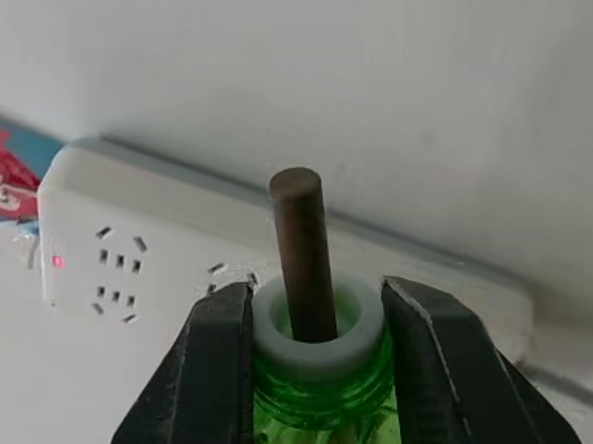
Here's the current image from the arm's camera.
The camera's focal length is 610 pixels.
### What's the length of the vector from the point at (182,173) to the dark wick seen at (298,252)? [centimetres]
Around 13.7 centimetres.

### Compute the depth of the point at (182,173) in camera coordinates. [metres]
Estimated at 0.212 metres.

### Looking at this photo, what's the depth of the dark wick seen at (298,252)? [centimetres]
8.3 centimetres from the camera.

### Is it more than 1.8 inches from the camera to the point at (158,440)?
Yep

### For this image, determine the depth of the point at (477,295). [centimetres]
The depth is 20.7 centimetres.

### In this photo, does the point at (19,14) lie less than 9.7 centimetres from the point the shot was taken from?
Nope

